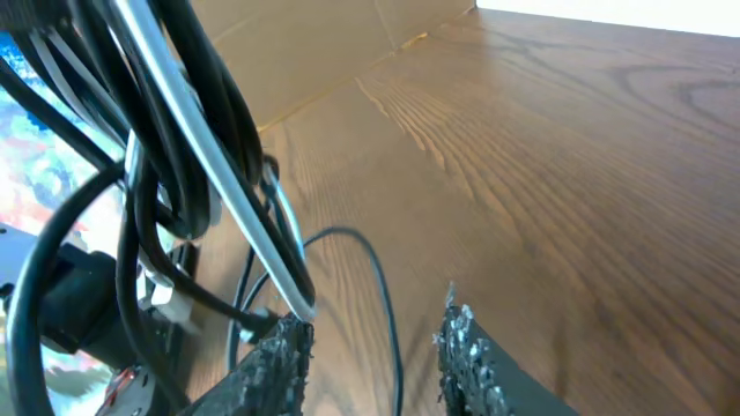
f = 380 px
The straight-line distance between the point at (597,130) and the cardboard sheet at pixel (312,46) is 25.2 inches.
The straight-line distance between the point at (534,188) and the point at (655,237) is 4.5 inches.
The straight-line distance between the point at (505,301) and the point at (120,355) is 15.6 inches.
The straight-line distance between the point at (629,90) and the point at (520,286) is 11.4 inches.
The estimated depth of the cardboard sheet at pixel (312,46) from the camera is 33.3 inches.
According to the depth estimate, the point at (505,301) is 12.1 inches from the camera.
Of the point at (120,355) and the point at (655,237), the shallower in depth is the point at (655,237).
